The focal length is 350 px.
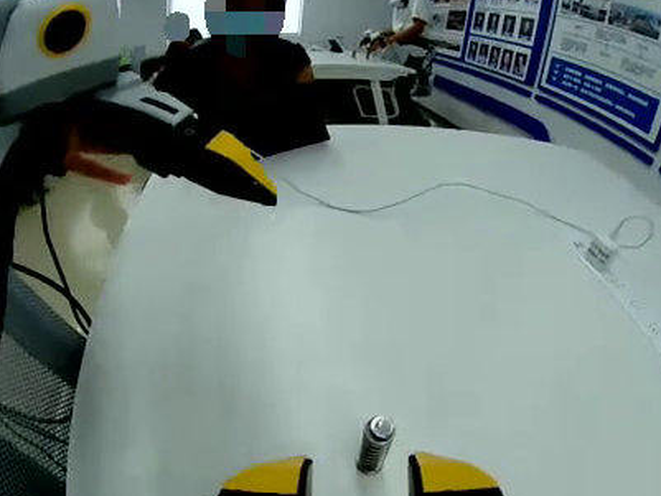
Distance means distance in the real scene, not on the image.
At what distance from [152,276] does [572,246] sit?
526 mm

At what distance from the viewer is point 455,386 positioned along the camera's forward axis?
9.07 inches

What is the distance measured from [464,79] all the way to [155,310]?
12.680ft

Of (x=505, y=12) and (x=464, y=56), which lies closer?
(x=505, y=12)

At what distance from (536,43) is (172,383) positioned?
3.164 metres

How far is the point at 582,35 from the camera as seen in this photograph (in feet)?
5.386

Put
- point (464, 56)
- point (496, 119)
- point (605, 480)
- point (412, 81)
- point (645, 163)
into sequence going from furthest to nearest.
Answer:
1. point (464, 56)
2. point (496, 119)
3. point (412, 81)
4. point (645, 163)
5. point (605, 480)

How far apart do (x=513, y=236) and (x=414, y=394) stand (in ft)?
0.925

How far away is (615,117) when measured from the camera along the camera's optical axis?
158.6cm

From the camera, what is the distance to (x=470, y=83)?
3151 mm

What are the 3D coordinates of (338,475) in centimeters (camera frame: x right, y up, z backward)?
(0.2, -13.6, -17.7)

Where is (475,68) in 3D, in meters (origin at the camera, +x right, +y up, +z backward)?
(1.419, 1.906, -3.018)

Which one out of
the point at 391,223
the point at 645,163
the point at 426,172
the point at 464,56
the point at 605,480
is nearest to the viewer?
the point at 605,480

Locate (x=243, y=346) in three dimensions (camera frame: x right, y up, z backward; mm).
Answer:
(-69, -75, -257)

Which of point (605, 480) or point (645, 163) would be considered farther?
point (645, 163)

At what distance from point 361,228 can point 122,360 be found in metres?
0.285

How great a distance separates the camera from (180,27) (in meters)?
3.139

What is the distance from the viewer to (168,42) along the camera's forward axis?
3.379 metres

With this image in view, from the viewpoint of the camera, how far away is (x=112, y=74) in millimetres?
153

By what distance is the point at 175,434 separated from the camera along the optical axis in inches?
7.57

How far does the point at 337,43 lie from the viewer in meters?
2.824

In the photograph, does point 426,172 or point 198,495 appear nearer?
point 198,495

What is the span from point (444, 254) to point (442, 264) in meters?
0.019
